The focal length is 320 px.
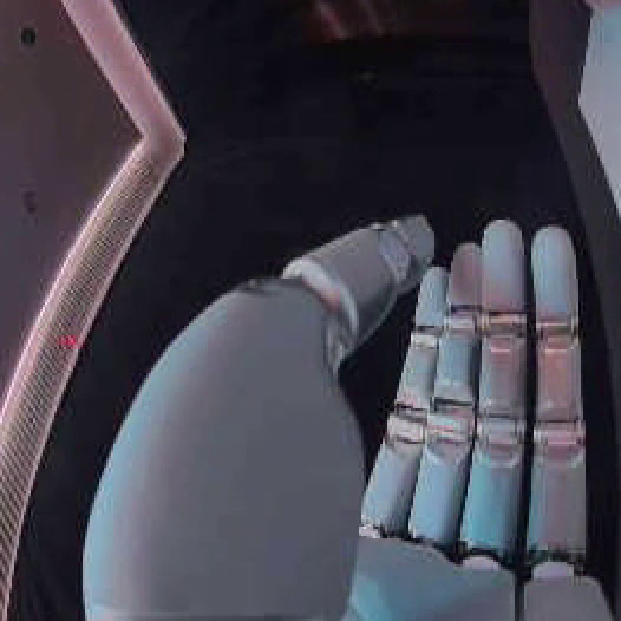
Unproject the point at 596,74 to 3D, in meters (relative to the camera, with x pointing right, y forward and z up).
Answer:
(0.295, 0.223, 0.214)

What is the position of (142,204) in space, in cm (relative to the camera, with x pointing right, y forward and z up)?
(-78.9, 138.5, 40.8)

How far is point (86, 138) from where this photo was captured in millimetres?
1253

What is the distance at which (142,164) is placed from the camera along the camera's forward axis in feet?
4.623

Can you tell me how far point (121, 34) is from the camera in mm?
1354

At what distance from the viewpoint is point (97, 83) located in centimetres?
127.8

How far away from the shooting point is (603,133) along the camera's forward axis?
0.752 feet

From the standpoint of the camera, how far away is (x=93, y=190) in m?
1.278

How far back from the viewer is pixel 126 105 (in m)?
1.383

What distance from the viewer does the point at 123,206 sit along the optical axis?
52.49 inches

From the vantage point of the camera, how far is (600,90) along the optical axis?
0.720 ft
